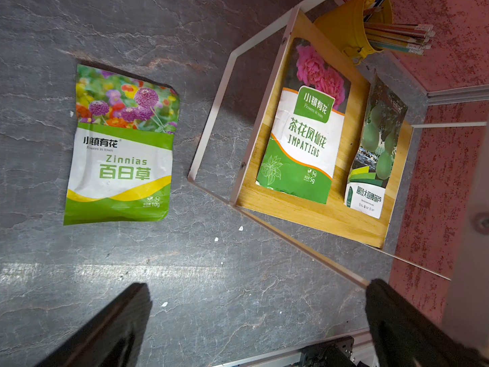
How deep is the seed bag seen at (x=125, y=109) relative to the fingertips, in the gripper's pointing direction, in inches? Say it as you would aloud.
nine inches
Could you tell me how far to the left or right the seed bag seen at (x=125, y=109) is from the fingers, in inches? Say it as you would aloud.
left: seven inches
